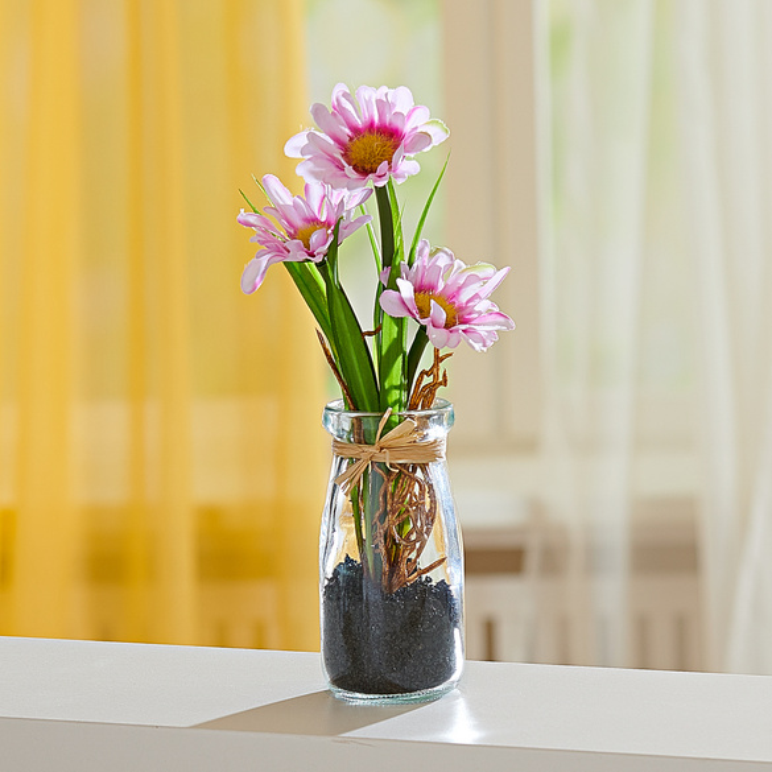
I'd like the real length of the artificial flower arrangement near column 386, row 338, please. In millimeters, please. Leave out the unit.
233
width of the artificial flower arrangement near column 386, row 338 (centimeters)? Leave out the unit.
10.4
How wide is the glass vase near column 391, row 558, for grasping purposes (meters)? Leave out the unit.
0.056
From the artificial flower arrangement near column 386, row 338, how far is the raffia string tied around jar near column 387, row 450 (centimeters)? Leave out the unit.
4.6
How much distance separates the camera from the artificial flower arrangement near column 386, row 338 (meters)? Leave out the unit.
0.655
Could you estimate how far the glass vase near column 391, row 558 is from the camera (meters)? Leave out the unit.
0.642
